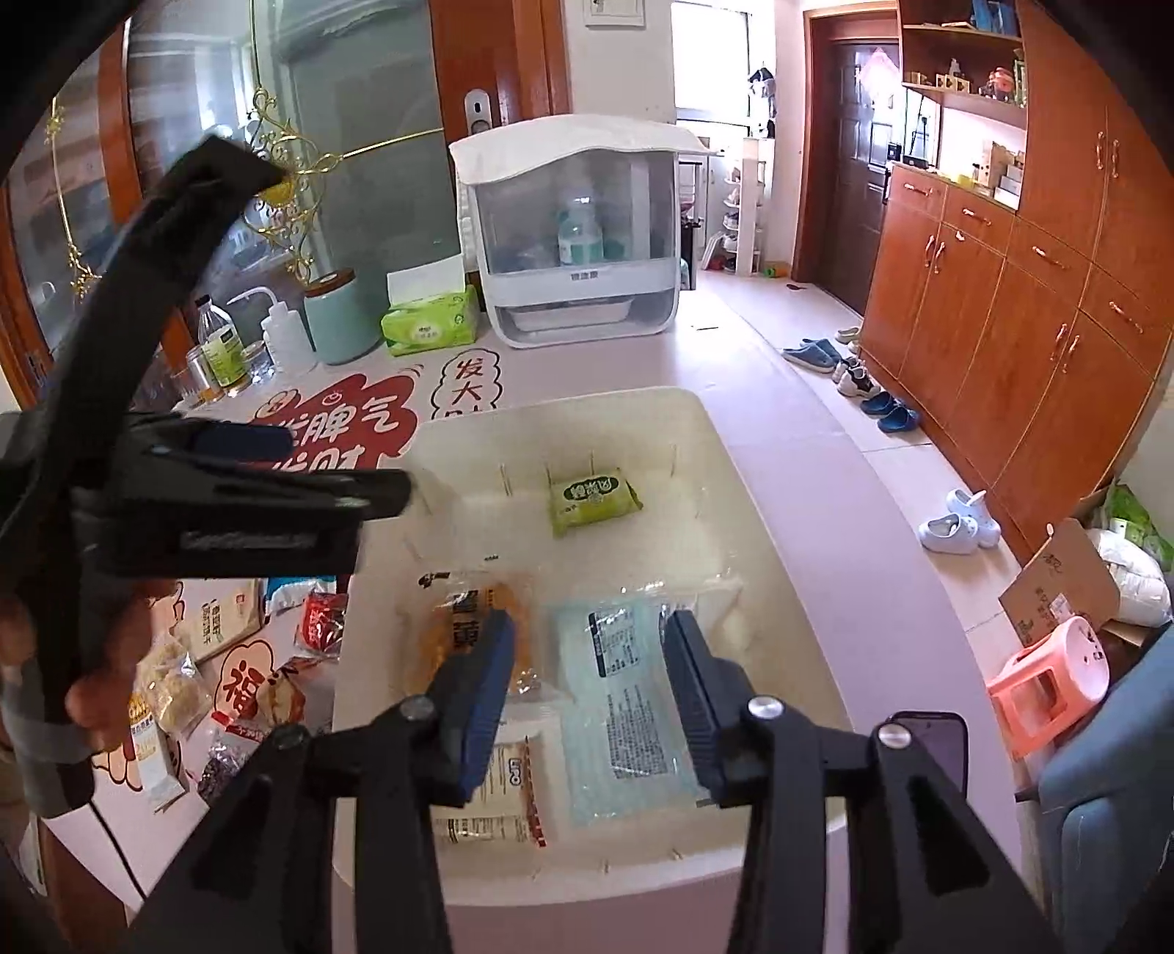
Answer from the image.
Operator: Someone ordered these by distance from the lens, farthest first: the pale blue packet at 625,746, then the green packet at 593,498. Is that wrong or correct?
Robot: wrong
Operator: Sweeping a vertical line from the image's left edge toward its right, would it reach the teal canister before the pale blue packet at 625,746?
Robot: yes
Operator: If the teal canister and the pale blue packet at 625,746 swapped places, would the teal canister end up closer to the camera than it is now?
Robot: yes
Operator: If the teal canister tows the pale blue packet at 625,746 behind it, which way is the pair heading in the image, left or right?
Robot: left
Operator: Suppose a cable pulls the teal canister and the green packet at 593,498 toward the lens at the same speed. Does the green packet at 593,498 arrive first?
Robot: yes
